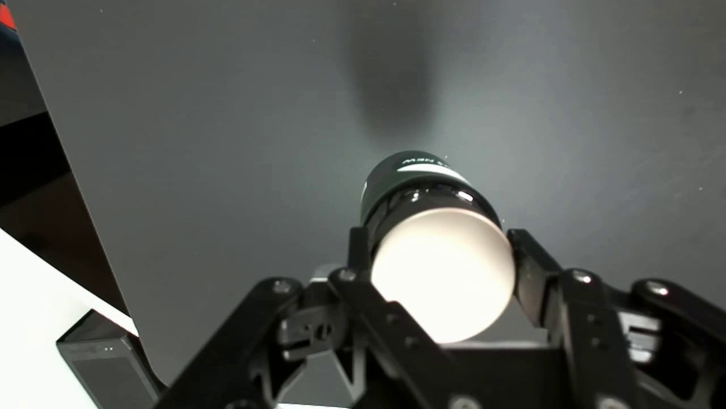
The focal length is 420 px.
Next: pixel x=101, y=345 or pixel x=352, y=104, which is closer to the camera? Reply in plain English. Pixel x=352, y=104, by the look of it.
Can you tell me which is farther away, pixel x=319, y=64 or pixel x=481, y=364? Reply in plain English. That would be pixel x=319, y=64.
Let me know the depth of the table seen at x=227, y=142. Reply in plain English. 0.393 meters from the camera.
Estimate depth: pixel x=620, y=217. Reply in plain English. Roughly 0.373 meters from the viewpoint.
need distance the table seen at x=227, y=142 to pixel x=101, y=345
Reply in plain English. It's about 0.843 meters.
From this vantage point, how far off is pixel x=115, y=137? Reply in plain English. Close to 0.406 meters.
